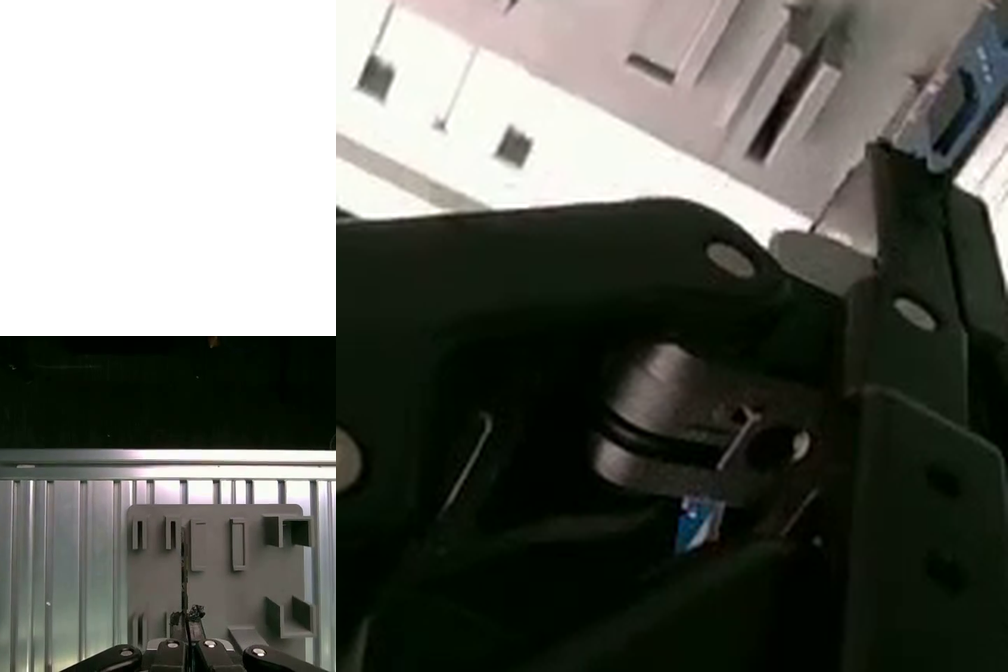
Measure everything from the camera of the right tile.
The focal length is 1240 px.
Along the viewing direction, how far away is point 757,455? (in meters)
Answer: ~0.117 m
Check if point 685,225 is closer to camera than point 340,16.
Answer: yes
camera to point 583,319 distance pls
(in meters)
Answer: ~0.102 m
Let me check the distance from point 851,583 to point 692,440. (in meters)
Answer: ~0.036 m
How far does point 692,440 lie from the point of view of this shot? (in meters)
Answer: ~0.115 m
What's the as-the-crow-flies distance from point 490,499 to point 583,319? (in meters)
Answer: ~0.018 m
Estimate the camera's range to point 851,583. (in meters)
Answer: ~0.081 m
